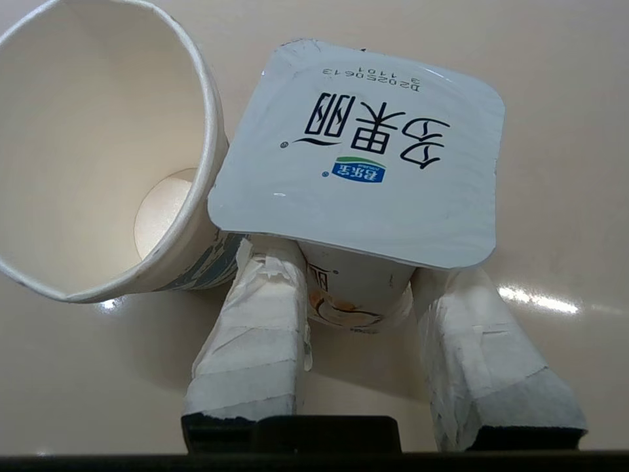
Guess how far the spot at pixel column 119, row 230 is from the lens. 165 mm
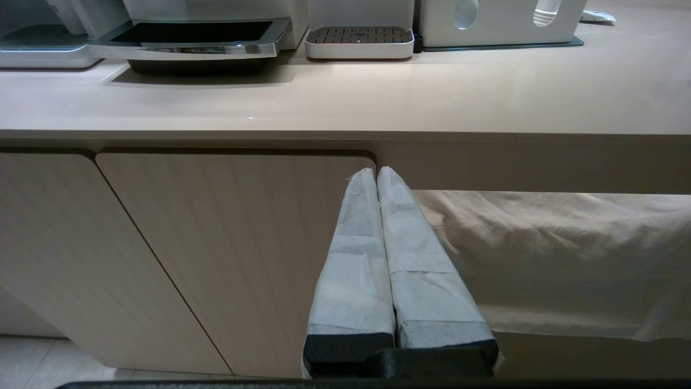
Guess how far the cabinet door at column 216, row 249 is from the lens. 629 mm
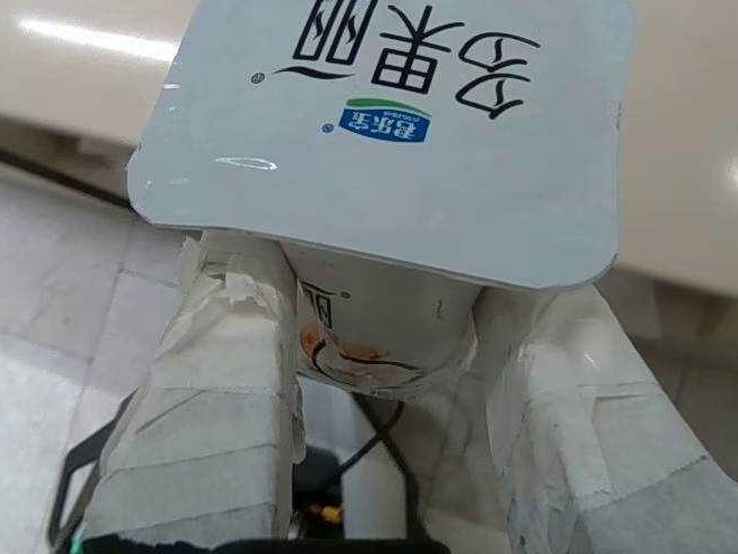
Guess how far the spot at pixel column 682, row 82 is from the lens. 329 mm
